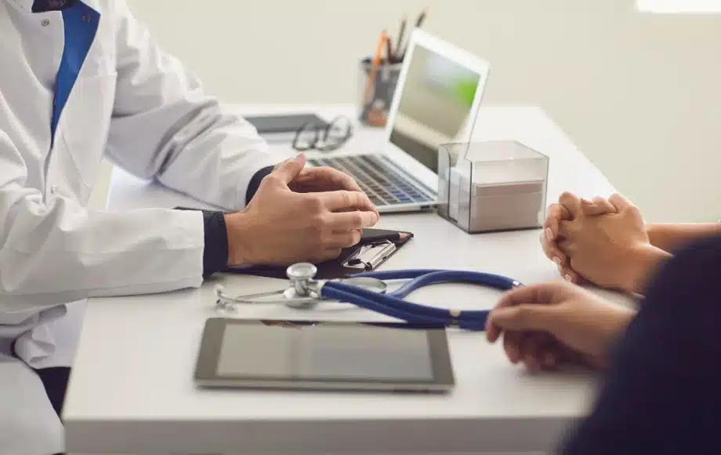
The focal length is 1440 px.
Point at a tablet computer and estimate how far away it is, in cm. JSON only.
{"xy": [324, 355], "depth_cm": 131.8}
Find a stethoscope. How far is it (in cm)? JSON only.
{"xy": [375, 293], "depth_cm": 139.7}
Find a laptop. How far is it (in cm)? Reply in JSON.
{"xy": [419, 125], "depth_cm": 186.5}
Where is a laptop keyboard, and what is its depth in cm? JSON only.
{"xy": [377, 180], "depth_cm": 184.1}
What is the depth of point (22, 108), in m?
1.618
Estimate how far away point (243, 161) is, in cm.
178.7
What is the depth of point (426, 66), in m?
1.873
